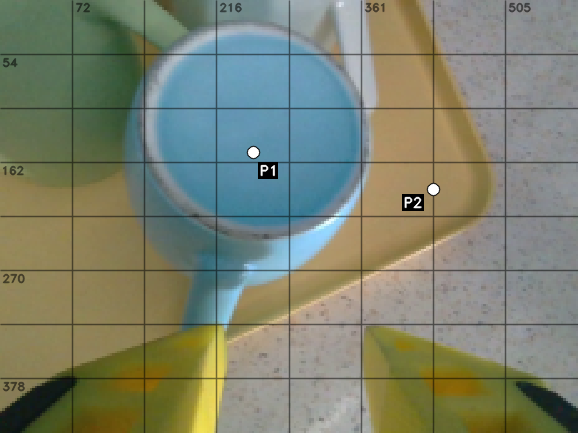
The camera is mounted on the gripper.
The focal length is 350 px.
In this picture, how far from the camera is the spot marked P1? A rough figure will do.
8 cm
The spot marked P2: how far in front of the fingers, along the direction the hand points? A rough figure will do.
13 cm
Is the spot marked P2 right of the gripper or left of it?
right
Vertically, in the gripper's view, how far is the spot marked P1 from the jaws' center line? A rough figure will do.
up by 5 cm
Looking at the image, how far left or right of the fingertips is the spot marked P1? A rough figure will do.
left by 1 cm
